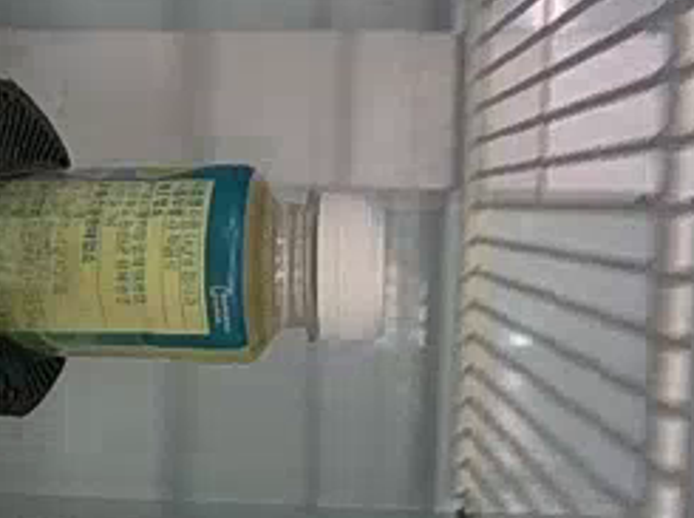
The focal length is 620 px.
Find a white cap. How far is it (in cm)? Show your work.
Location: (352, 216)
Endpoints: (351, 193), (351, 338)
Apparent size = 338 - 193 = 145 px
Physical size ≈ 3.7 cm
Distance from the camera = focal length × physical size / apparent size = 620 × 3.7 / 145 = 15.8 cm
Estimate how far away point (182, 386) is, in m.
0.368
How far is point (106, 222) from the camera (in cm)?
15.2
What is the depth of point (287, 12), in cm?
34.3
